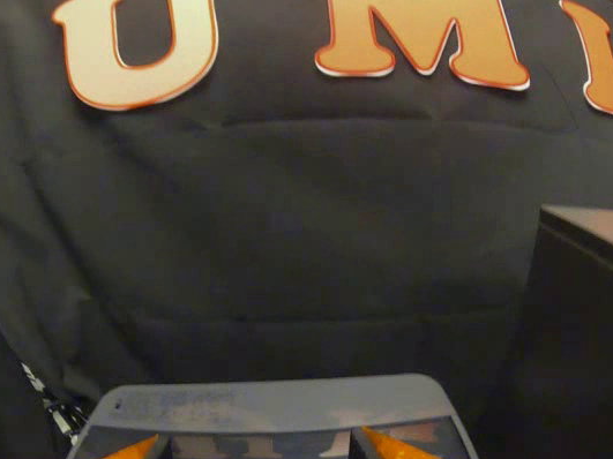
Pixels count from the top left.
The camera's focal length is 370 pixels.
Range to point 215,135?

557 millimetres

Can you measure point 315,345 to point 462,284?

302 millimetres

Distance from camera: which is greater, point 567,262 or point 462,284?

point 462,284

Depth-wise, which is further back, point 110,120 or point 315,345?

point 315,345

